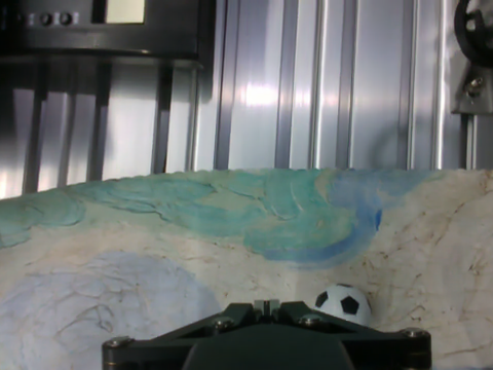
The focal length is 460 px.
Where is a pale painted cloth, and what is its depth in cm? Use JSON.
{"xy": [88, 262], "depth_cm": 28.6}
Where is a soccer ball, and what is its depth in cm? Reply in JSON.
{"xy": [341, 301], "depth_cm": 26.1}
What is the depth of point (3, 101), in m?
0.296
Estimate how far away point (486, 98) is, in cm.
29.7
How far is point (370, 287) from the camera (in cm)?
29.1
